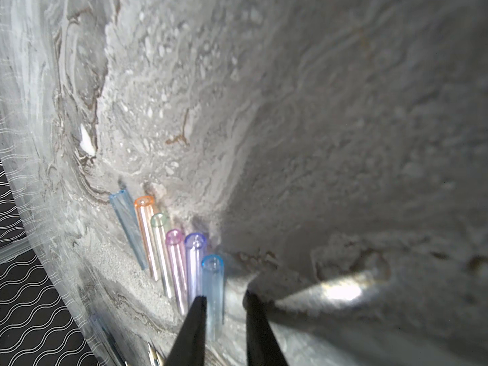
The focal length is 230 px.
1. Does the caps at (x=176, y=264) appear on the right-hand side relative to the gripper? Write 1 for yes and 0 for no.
0
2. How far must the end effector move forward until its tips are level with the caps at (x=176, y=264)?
~21 millimeters
